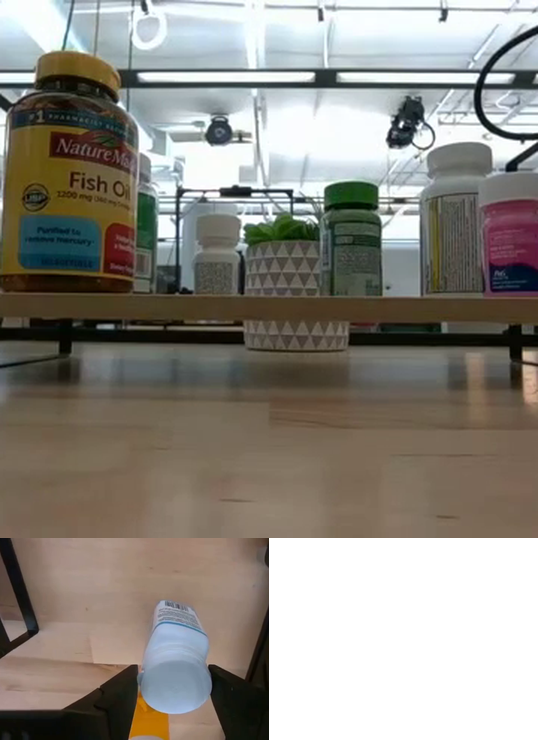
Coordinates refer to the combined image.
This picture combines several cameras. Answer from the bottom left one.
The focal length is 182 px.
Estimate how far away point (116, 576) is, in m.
0.154
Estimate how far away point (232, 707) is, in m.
0.078
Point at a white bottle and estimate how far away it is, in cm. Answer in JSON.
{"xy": [175, 670], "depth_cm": 9.5}
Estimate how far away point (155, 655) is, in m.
0.099
